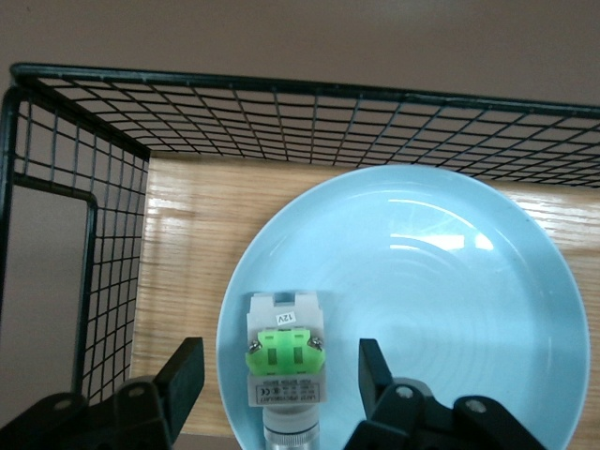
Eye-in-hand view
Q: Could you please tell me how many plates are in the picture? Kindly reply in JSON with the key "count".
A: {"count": 1}
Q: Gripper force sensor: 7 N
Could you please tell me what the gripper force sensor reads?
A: The gripper force sensor reads 7 N.
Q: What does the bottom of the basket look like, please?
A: It is a flat, light-coloured surface with a wood grain.
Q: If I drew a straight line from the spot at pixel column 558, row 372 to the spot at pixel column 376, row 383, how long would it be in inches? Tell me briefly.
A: Somewhere around 5.1 inches.
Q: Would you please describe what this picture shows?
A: A robot's black gripper jaws are over a grey device with a bright green part, with a round light blue plate in a black wire basket with a wooden base.
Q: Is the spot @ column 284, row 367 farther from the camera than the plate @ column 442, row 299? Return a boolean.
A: False
